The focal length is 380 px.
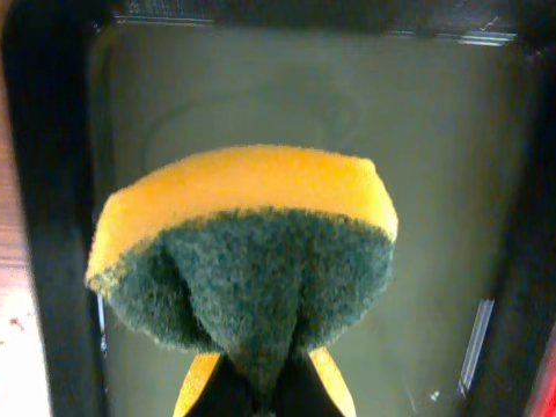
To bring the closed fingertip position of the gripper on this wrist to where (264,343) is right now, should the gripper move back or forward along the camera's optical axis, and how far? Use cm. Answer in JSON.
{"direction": "back", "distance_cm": 2.4}

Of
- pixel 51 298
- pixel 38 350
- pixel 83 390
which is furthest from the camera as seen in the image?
pixel 38 350

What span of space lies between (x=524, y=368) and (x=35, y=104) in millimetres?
204

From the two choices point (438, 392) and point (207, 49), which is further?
point (438, 392)

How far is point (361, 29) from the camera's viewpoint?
0.455ft

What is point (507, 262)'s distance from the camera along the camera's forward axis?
157mm

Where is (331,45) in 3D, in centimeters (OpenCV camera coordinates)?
(2.0, -6.1, 14.2)

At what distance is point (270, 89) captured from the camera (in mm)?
147

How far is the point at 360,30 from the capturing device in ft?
0.456

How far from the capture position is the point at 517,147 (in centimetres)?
14.9

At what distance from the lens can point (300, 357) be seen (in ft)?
0.252

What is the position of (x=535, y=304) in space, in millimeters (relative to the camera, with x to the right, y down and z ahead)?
(98, 36, 144)

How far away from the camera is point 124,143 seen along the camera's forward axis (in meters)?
0.154

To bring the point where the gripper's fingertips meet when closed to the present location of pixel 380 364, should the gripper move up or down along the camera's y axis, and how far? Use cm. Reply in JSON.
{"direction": "down", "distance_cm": 4.1}

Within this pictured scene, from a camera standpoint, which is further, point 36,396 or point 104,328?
point 36,396

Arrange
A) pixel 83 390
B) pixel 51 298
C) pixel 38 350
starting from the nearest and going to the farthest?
1. pixel 51 298
2. pixel 83 390
3. pixel 38 350

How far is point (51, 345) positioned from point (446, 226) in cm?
16.7

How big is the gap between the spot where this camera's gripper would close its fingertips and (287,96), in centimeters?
9.4

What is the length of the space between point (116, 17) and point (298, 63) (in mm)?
70

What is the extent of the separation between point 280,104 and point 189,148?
42mm

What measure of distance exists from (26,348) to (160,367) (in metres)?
0.074

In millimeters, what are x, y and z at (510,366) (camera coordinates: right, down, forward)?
(95, 65, 154)

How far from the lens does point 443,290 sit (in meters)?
0.168

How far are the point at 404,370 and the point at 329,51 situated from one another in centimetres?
14.8

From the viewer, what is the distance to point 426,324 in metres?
0.173

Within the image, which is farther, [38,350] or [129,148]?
[38,350]

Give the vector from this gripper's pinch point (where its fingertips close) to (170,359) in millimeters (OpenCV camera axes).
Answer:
(-50, 41, 89)
